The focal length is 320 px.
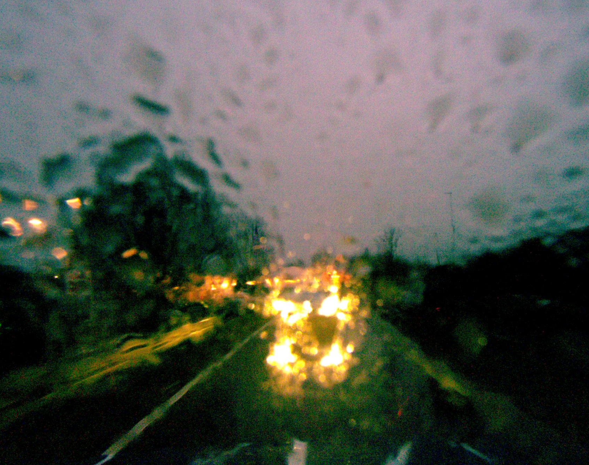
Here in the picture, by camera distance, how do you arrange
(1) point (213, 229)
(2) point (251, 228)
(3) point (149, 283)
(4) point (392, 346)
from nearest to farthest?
(4) point (392, 346) → (1) point (213, 229) → (3) point (149, 283) → (2) point (251, 228)

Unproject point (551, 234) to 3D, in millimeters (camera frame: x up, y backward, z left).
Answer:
(-136, -15371, -12520)

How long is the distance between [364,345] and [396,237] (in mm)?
8329

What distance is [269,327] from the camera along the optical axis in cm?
1102

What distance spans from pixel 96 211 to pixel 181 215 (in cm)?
282

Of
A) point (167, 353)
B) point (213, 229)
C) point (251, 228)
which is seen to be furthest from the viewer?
point (251, 228)

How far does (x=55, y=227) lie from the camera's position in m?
10.5

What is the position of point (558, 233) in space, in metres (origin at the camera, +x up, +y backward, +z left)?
(-0.04, -14.97, -12.49)

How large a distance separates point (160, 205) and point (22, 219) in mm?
14923

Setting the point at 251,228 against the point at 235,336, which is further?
the point at 251,228

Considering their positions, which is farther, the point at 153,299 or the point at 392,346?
the point at 153,299

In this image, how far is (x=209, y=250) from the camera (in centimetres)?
1198

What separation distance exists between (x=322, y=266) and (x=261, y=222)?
76.9ft

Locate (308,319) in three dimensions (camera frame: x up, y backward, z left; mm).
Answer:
(-2611, -9285, -422)

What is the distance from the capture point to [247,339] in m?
9.03

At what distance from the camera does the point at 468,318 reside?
6180mm

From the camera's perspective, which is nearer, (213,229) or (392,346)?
(392,346)

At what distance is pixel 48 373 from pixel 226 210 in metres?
10.2

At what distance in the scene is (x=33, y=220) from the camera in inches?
784

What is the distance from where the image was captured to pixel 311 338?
9.14m

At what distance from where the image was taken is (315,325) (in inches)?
364

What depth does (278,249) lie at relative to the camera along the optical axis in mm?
23893

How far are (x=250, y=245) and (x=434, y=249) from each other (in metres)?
39.8
